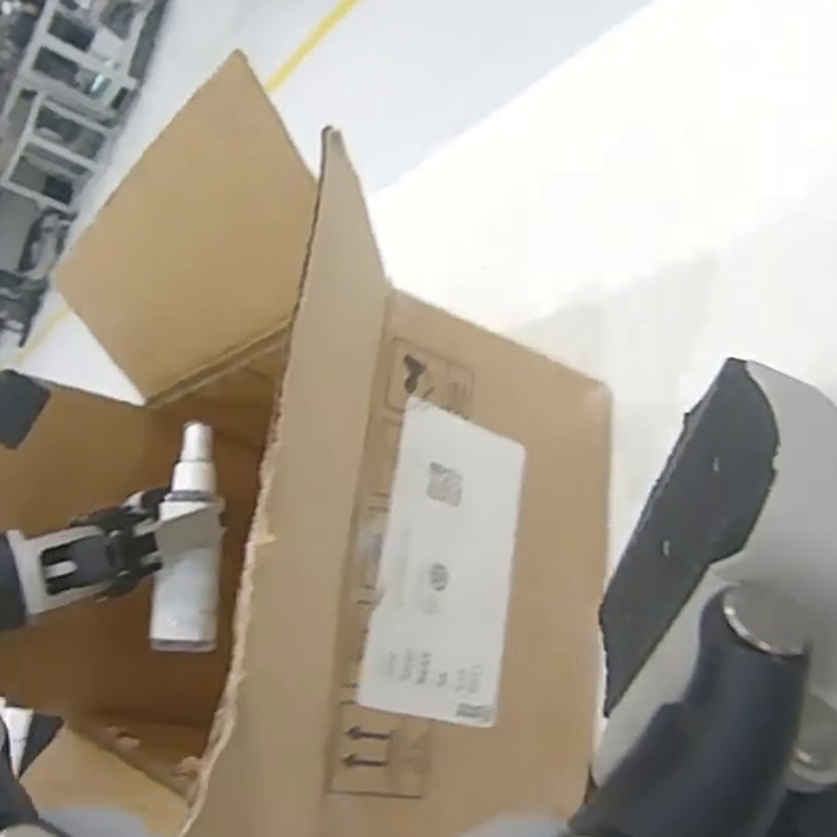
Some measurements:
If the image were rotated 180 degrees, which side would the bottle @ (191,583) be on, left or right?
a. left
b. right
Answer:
b.
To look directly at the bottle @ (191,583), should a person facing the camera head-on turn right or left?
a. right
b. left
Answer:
a.
